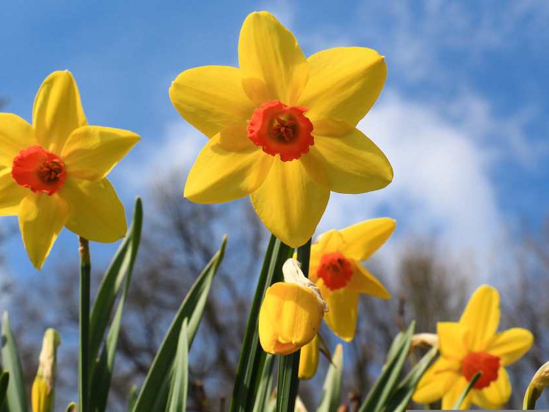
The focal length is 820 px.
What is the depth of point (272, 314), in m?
0.26
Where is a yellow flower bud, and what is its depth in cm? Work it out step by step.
Location: (290, 313)
Endpoints: (278, 354), (297, 262)
Size in pixels = sqrt((297 - 278)**2 + (354 - 262)**2) = 94 px
Physical size ~ 3.0 cm
Depth = focal length * physical size / size in pixels = 820 * 3.0 / 94 = 26.2 cm
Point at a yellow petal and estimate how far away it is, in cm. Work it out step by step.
Location: (270, 60)
Endpoints: (254, 12), (285, 104)
Size in pixels = sqrt((285 - 254)**2 + (104 - 12)**2) = 97 px
Physical size ~ 3.5 cm
Depth = focal length * physical size / size in pixels = 820 * 3.5 / 97 = 29.6 cm
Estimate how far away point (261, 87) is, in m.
0.30
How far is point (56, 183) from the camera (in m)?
0.33
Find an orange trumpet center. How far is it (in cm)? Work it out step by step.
Location: (281, 130)
Endpoints: (251, 115), (312, 144)
Size in pixels = sqrt((312 - 251)**2 + (144 - 115)**2) = 68 px
Physical size ~ 2.4 cm
Depth = focal length * physical size / size in pixels = 820 * 2.4 / 68 = 28.9 cm
